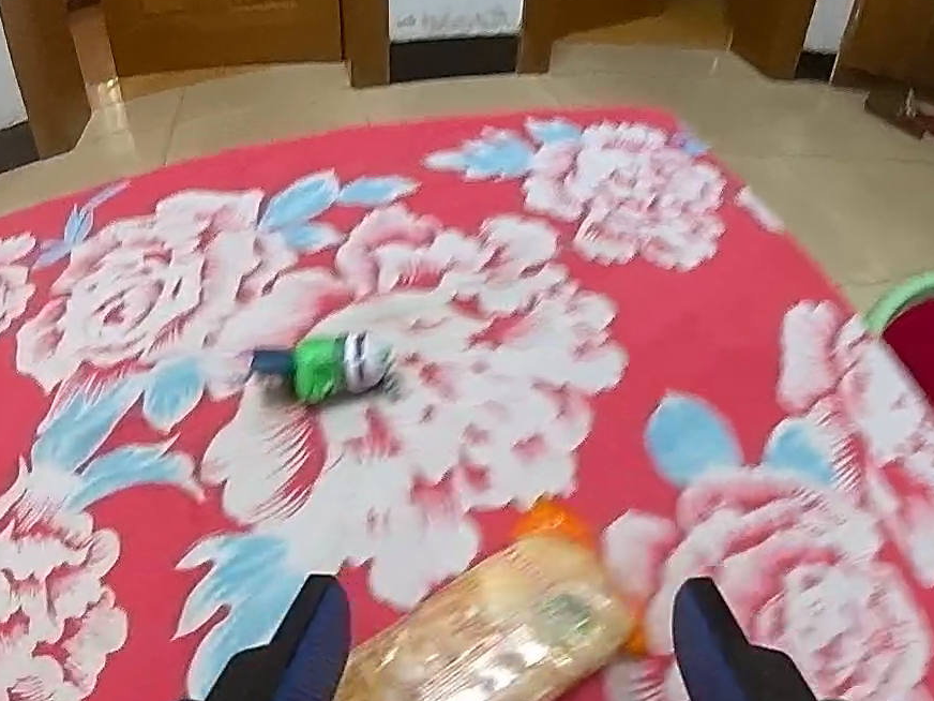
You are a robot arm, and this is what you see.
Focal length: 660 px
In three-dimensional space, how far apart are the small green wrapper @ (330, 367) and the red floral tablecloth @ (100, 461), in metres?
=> ~0.090 m
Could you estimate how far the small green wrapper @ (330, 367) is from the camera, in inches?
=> The small green wrapper @ (330, 367) sits about 8.0 in away.
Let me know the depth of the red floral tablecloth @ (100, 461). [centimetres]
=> The red floral tablecloth @ (100, 461) sits about 19.4 cm away.
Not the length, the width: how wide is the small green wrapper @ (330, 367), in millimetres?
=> Maybe 22 mm.
